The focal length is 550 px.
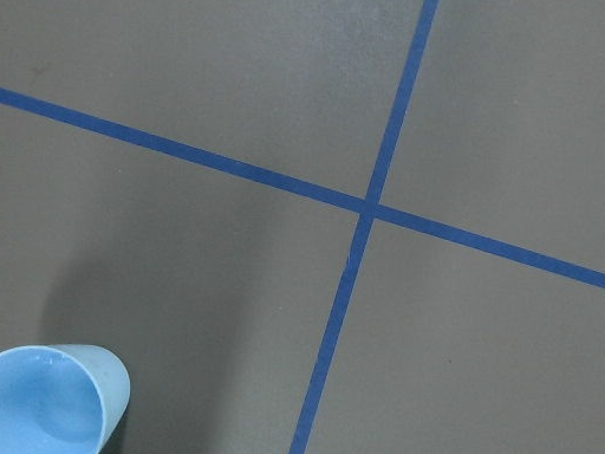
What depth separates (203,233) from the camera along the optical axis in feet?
1.23

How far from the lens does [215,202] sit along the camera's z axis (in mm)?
378

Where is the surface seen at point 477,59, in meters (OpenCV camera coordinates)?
(0.126, -0.120, 0.393)

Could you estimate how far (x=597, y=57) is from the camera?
0.40 metres

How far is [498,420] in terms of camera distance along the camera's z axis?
37.4 centimetres

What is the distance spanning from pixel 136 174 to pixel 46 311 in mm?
110

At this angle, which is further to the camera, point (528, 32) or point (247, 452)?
point (528, 32)

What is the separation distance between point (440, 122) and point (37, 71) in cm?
28.3

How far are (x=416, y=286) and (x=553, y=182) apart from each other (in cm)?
12.5

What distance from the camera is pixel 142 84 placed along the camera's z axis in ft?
1.25

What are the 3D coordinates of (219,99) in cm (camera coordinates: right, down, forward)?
(-5.8, -8.9, 38.3)

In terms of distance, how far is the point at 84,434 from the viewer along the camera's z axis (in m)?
0.35

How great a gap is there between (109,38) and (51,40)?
0.130 ft

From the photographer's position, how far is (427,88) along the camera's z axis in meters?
0.39

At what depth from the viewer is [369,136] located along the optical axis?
1.266ft

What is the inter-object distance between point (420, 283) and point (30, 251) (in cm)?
26.7

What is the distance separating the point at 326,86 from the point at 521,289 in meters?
0.20

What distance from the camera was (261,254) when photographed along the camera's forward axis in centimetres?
37.6

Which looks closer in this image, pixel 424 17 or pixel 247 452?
pixel 247 452

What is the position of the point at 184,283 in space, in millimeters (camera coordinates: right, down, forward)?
(-80, 38, 372)
